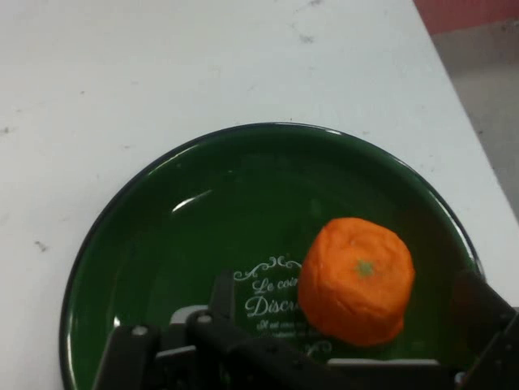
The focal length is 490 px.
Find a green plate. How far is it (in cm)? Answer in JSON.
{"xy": [240, 199], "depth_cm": 31.5}
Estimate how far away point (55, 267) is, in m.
0.310
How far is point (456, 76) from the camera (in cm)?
108.6
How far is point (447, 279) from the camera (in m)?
0.270
